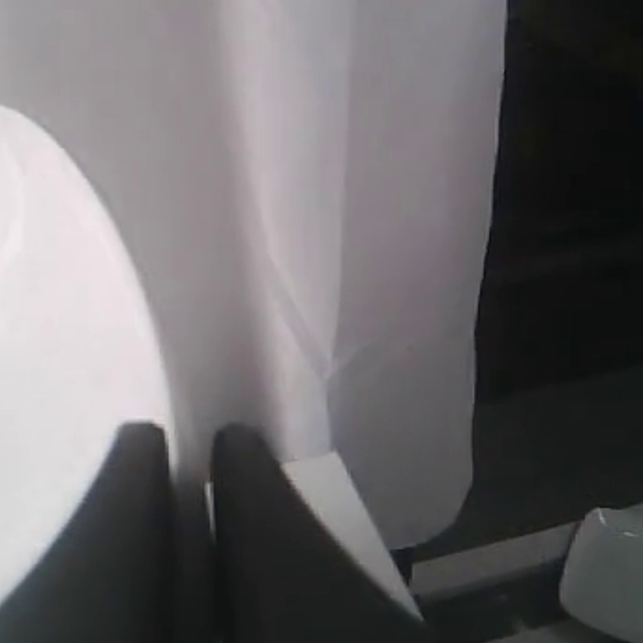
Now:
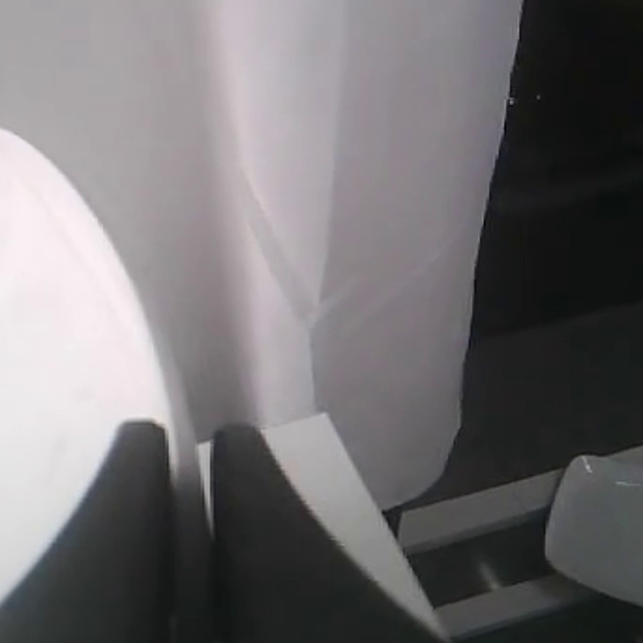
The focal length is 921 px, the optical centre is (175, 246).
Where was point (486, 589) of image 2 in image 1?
[504, 634]
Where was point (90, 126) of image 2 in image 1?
[146, 220]
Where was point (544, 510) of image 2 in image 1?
[560, 560]
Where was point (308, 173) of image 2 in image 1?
[321, 255]
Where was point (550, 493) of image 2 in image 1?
[565, 544]
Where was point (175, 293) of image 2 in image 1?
[213, 353]
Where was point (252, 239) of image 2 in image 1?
[276, 308]
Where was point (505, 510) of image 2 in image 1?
[523, 560]
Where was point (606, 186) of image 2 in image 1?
[621, 254]
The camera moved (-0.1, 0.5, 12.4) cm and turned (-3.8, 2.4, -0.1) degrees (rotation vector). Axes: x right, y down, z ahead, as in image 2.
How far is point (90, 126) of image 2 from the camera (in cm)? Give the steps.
Match in image 1: (146, 220)
Lens distortion: small
Without the rotation = (146, 220) rotated by (3.8, -2.4, 0.1) degrees = (107, 158)
Shift in y = 158 − 126 = 32 px
Pixels from centre = 158 − 246 = -88 px
Depth = (focal length × move down − pixels from centre × move ahead) / shift = (921 × 0.5 − (-88) × 12.4) / 32 = (460.5 − (-1091.2)) / 32 = 1551.7 / 32 = 48.5 cm
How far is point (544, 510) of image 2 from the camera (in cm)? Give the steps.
Match in image 1: (560, 560)
Lens distortion: small
Without the rotation = (560, 560) rotated by (3.8, -2.4, 0.1) degrees = (508, 489)
Shift in x = 508 − 544 = -36 px
Pixels from centre = 508 − 175 = 333 px
Depth = (focal length × move right − pixels from centre × move ahead) / shift = (921 × (-0.1) − 333 × 12.4) / (-36) = (-92.1 − 4129.2) / (-36) = -4221.3 / (-36) = 117.3 cm
